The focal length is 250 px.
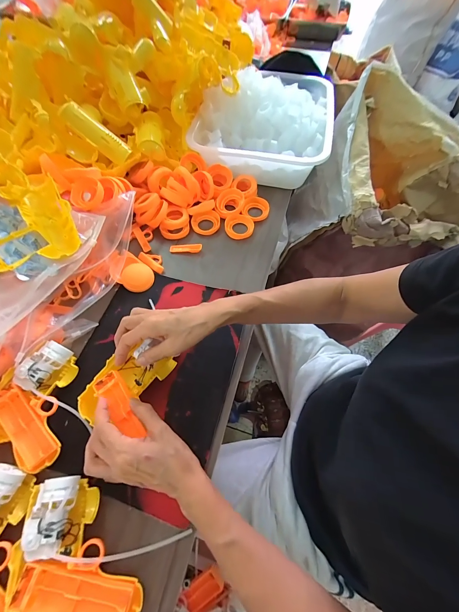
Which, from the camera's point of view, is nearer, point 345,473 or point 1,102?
point 345,473

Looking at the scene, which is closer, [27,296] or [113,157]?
[27,296]

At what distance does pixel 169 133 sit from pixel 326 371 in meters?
0.619

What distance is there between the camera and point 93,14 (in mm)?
561

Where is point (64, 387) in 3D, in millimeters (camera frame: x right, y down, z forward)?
(-230, 113, 351)

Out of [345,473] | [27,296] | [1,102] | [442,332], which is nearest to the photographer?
[442,332]

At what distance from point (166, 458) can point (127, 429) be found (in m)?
0.073

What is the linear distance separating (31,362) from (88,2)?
0.772 metres

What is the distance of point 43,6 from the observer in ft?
3.069

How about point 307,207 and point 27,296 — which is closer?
point 27,296

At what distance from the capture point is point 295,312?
36.2 cm

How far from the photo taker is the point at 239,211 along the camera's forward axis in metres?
0.520

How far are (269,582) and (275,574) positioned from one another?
0.010 meters

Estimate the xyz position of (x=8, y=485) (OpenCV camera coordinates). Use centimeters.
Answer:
(-24.6, 20.0, 28.1)

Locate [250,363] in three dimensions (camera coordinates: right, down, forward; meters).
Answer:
(0.065, 0.175, 0.768)

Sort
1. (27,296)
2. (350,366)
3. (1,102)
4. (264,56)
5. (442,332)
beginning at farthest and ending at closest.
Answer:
(264,56) > (1,102) > (350,366) > (27,296) > (442,332)

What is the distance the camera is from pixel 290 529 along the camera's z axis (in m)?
0.363

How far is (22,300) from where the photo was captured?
0.352 metres

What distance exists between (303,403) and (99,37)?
83.8cm

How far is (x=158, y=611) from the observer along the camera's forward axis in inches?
10.09

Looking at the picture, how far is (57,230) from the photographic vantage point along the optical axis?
0.397m

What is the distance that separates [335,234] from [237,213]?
27.2 centimetres

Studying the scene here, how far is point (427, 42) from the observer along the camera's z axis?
1438 millimetres
